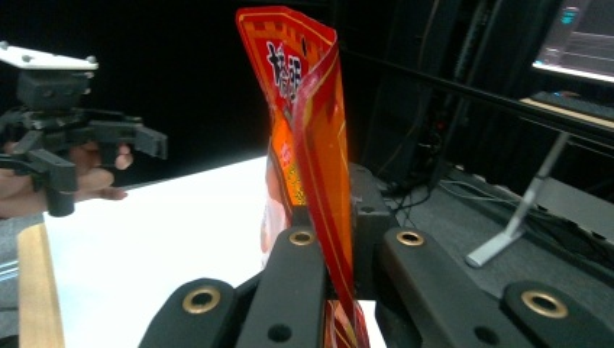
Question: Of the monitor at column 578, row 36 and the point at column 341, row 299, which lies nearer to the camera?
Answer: The point at column 341, row 299.

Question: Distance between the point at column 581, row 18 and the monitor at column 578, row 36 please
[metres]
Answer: 0.07 meters.

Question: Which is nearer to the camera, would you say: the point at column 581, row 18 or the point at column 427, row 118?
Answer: The point at column 581, row 18.

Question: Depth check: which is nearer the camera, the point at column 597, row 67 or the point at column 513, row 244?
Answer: The point at column 597, row 67.

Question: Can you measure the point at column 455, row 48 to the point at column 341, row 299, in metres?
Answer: 2.20 meters.

